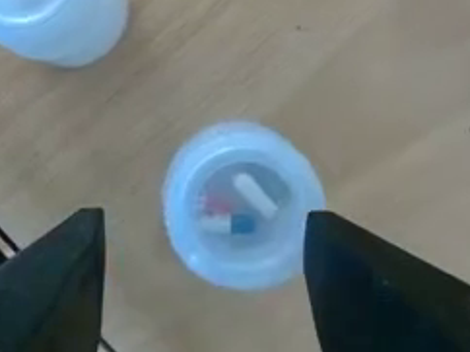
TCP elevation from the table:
7.5cm
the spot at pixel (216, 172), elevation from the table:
6.2cm
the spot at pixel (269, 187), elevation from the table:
6.1cm
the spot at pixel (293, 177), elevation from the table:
6.1cm
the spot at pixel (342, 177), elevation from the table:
0.0cm
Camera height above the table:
18.4cm
